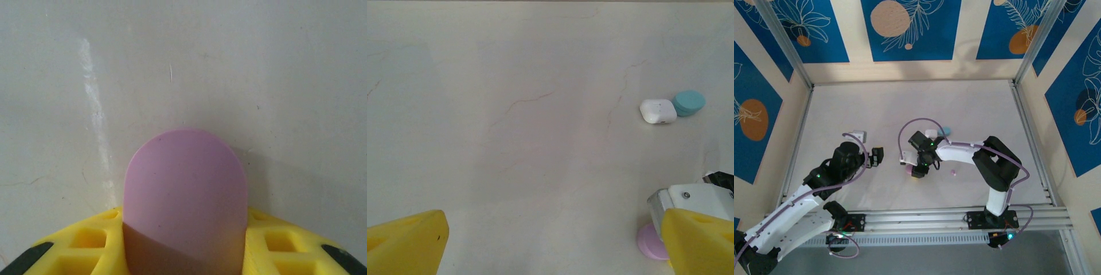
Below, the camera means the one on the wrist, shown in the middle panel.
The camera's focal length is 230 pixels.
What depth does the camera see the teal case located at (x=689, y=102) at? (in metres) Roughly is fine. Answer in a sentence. Seen from the camera, the teal case located at (x=689, y=102) lies at a depth of 0.38 metres.
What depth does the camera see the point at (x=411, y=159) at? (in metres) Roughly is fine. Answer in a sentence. Seen from the camera, the point at (x=411, y=159) lies at a depth of 0.29 metres.
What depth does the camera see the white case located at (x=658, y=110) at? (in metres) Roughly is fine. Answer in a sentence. Seen from the camera, the white case located at (x=658, y=110) lies at a depth of 0.37 metres.
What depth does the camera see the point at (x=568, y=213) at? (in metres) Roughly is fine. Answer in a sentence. Seen from the camera, the point at (x=568, y=213) lies at a depth of 0.28 metres.
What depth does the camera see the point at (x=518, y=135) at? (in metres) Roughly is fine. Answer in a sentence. Seen from the camera, the point at (x=518, y=135) lies at a depth of 0.33 metres.
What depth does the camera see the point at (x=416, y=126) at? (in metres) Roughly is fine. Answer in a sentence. Seen from the camera, the point at (x=416, y=126) lies at a depth of 0.32 metres.
